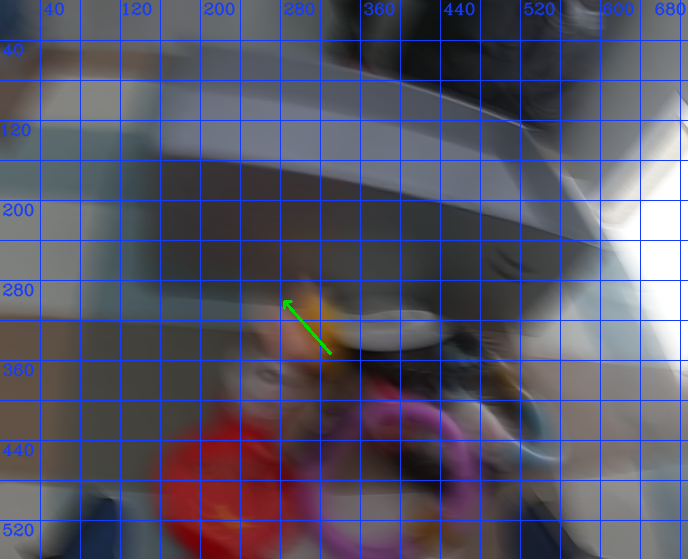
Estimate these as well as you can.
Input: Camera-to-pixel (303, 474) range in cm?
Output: Estimated at 14.1 centimeters.
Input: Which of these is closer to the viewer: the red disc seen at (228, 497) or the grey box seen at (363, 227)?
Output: The red disc is closer.
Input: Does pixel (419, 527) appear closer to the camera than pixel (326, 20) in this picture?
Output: yes
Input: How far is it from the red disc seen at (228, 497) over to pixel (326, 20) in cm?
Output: 187.9 centimeters
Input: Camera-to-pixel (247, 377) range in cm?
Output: Its depth is about 14.9 centimeters.
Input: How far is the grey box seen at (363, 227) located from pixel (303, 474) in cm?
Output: Estimated: 8.4 centimeters.
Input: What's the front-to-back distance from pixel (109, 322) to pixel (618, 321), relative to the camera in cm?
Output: Just about 11.4 centimeters.
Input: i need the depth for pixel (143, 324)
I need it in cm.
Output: I'd estimate 16.4 centimeters.
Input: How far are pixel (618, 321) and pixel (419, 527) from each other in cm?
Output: The distance is about 21.4 centimeters.
